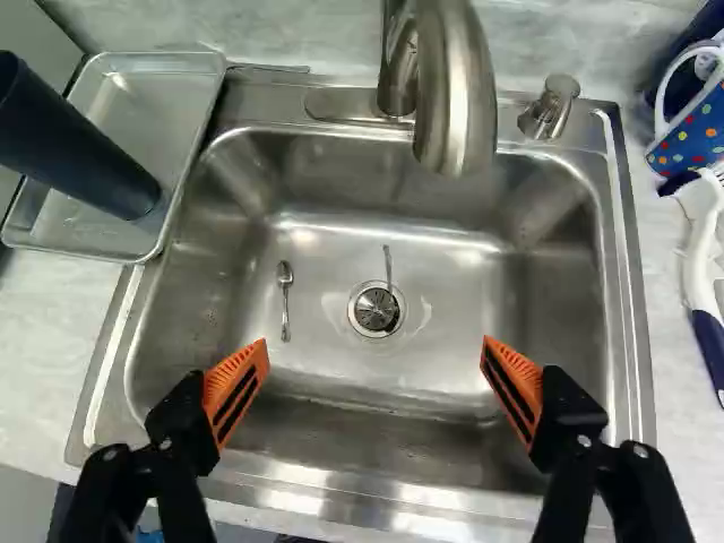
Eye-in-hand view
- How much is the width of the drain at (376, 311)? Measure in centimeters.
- 11.0 cm, roughly.
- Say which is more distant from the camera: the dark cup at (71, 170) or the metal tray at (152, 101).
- The metal tray, it's more distant.
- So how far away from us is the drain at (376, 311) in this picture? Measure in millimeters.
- Approximately 539 mm.
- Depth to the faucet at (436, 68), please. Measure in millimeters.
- Looks like 151 mm.
